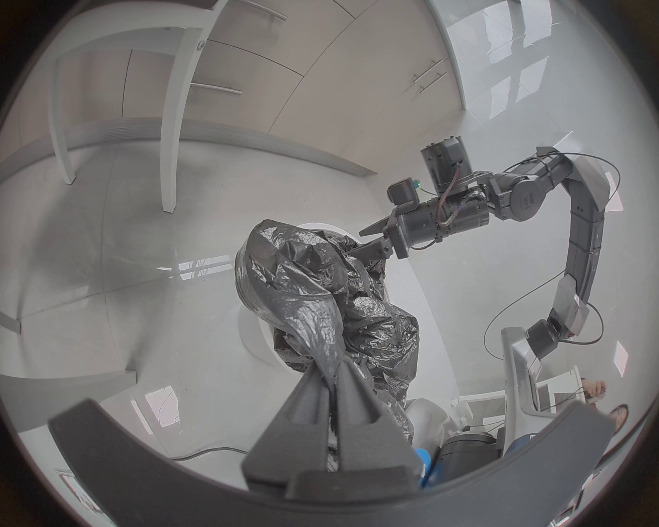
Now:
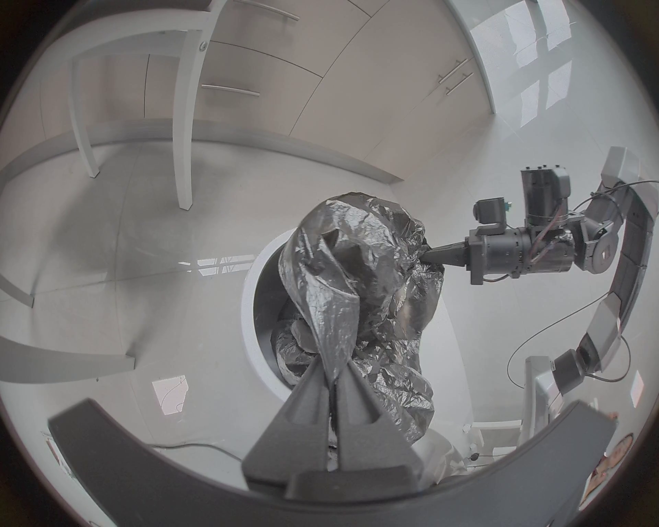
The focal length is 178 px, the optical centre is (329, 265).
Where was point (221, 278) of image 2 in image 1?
[214, 278]
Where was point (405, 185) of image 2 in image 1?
[378, 178]
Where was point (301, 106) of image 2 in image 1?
[281, 104]
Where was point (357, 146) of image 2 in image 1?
[334, 143]
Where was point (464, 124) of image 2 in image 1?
[436, 120]
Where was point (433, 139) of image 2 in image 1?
[406, 134]
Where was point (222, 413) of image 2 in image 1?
[231, 413]
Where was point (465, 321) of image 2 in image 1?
[441, 303]
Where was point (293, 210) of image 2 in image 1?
[276, 208]
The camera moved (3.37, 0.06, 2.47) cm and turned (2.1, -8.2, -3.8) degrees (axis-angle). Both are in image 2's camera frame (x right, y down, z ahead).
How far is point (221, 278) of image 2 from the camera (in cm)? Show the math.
Same point in image 1: (214, 278)
Lens distortion: too large to triangulate
Depth: about 35.5 cm
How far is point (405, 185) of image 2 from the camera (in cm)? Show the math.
Same point in image 1: (378, 178)
Lens distortion: too large to triangulate
Depth: about 101.4 cm
